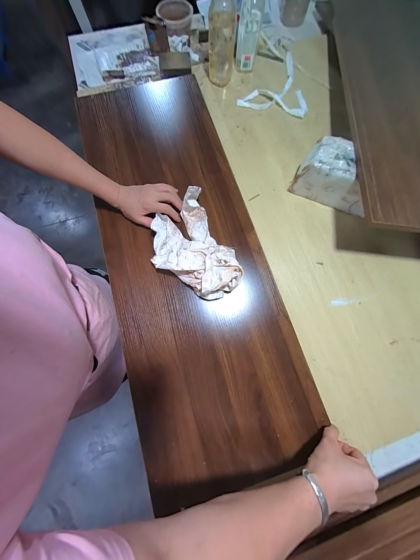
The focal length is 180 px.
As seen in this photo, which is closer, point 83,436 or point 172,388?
point 172,388

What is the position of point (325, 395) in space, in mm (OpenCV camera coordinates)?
(253, 255, 398)

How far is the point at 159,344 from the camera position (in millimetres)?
377

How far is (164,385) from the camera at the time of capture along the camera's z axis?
357 millimetres

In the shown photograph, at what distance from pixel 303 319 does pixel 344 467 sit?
0.250 metres

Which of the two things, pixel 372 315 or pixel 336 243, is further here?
pixel 336 243

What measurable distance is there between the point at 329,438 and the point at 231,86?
3.058ft

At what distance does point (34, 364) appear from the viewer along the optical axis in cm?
18.8

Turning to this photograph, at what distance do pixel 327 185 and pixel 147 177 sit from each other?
1.440 feet

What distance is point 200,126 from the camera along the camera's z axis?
506 mm

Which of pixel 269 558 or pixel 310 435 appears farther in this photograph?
pixel 310 435

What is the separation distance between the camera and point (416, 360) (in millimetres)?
415

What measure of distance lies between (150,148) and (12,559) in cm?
65.2

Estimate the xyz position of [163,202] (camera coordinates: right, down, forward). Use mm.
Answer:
(-104, -172, 404)

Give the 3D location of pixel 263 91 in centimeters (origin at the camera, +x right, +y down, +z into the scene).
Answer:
(16.9, -59.5, 57.2)

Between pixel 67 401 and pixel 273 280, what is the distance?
0.391 m

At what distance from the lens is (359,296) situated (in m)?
0.445

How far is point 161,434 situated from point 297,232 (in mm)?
542

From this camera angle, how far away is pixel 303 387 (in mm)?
360

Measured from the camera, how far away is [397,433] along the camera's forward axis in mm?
386

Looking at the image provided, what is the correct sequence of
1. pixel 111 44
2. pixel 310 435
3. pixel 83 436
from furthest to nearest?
pixel 83 436, pixel 111 44, pixel 310 435

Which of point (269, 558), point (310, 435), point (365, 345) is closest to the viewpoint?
point (269, 558)

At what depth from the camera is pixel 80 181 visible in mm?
352
